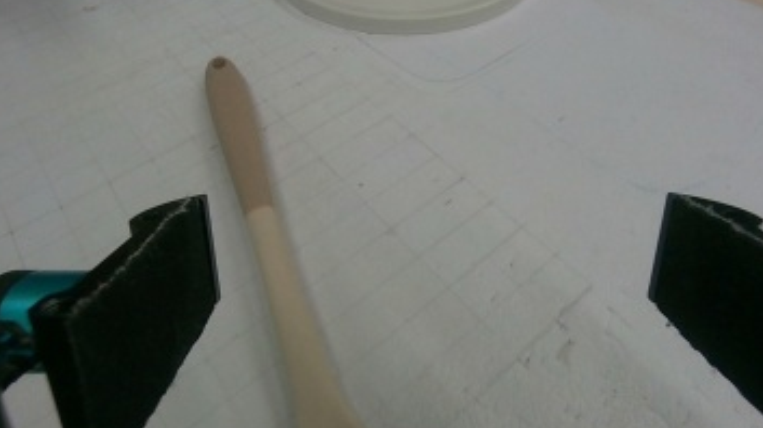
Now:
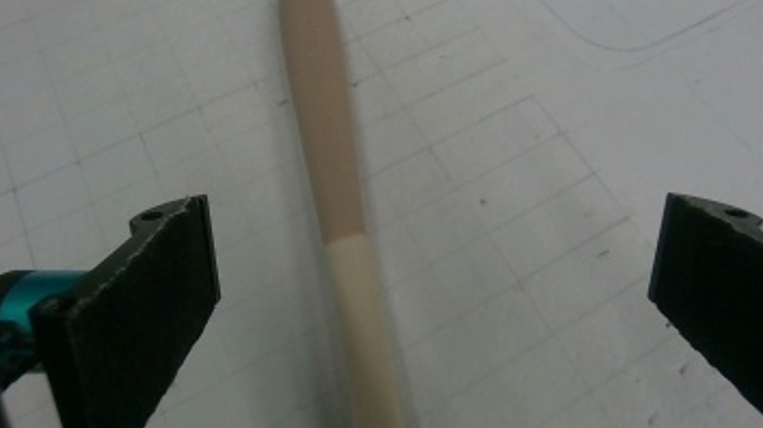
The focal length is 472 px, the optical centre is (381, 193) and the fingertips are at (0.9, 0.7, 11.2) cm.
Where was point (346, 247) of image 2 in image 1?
[260, 215]
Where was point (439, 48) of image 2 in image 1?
[323, 98]
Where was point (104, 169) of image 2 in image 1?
[82, 209]
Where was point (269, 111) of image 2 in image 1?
[203, 154]
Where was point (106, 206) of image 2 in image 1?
[85, 233]
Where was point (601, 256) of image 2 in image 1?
[447, 203]
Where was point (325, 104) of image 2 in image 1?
[241, 139]
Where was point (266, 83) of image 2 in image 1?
[201, 137]
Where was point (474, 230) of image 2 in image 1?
[356, 202]
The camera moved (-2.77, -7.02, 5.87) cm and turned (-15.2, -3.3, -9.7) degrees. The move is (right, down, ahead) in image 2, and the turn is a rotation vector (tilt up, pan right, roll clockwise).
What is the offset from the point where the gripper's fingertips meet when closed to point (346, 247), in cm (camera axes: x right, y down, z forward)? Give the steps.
Match in image 1: (260, 215)
Lens distortion: small
Corrected for the turn = (260, 215) rotated by (15.2, 3.3, 9.7) degrees = (294, 70)
Disparity in y = 70 - 247 = -177 px
Pixels from centre = 70 - 193 = -123 px
Depth = (focal length · move down - pixels from centre · move ahead) / disparity = (472 · (-7.02) - (-123) · 5.87) / (-177) = (-3313.44 - (-722.01)) / (-177) = -2591.43 / (-177) = 14.6 cm
Right of the camera = (x - centre x) · depth / focal length = (346 - 381) · 14.6 / 472 = -1.1 cm
Down from the camera = (y - centre y) · depth / focal length = (247 - 193) · 14.6 / 472 = 1.7 cm
Offset = (right, down, depth) - fingertips = (-1.1, 1.7, 14.6) - (0.9, 0.7, 11.2) = (-2.0, 1.0, 3.4) cm
Would the fingertips close on that exact spot? no
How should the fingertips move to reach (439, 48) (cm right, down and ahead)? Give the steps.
Match in image 1: (323, 98)
Lens distortion: small
Corrected for the turn = (323, 98) rotated by (15.2, 3.3, 9.7) degrees = (376, -49)
Disparity in y = -49 - 48 = -97 px
Pixels from centre = -49 - 193 = -242 px
Depth = (focal length · move down - pixels from centre · move ahead) / disparity = (472 · (-7.02) - (-242) · 5.87) / (-97) = (-3313.44 - (-1420.54)) / (-97) = -1892.9 / (-97) = 19.5 cm
Right of the camera = (x - centre x) · depth / focal length = (439 - 381) · 19.5 / 472 = 2.4 cm
Down from the camera = (y - centre y) · depth / focal length = (48 - 193) · 19.5 / 472 = -6.0 cm
Offset = (right, down, depth) - fingertips = (2.4, -6.0, 19.5) - (0.9, 0.7, 11.2) = (1.5, -6.7, 8.3) cm
Would the fingertips close on that exact spot? no
